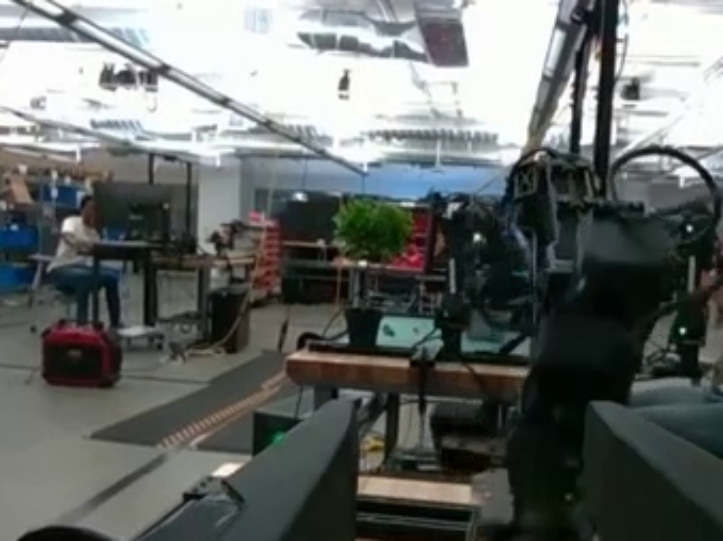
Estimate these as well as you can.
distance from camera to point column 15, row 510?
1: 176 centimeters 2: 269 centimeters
2

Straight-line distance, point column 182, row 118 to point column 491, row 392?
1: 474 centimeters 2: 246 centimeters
1

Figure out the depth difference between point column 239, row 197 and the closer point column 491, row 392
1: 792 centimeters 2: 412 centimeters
2

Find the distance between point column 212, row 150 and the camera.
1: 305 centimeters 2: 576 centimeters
2

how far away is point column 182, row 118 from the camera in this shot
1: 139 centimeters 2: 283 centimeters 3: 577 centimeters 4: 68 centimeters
3

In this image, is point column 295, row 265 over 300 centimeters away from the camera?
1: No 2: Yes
2

